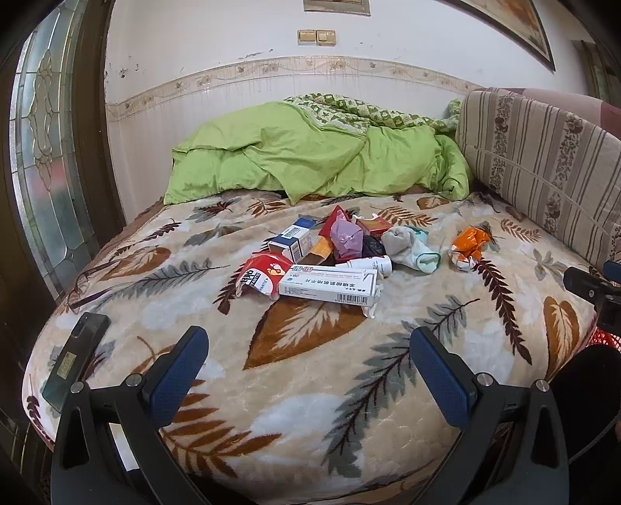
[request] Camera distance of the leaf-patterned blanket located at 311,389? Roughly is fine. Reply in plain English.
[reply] Seen from the camera, the leaf-patterned blanket located at 311,389 lies at a depth of 19 centimetres.
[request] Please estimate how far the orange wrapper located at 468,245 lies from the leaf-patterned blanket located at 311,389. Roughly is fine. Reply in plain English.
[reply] Measured in 3D, the distance from the orange wrapper located at 468,245 to the leaf-patterned blanket located at 311,389 is 30 centimetres.
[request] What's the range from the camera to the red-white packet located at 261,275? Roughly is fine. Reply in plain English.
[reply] Relative to the camera, the red-white packet located at 261,275 sits at a depth of 30 centimetres.
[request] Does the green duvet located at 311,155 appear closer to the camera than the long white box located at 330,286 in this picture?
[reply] no
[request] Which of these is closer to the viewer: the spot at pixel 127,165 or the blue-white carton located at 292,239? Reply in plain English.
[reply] Out of the spot at pixel 127,165 and the blue-white carton located at 292,239, closest to the camera is the blue-white carton located at 292,239.
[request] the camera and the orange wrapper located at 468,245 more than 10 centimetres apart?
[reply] yes
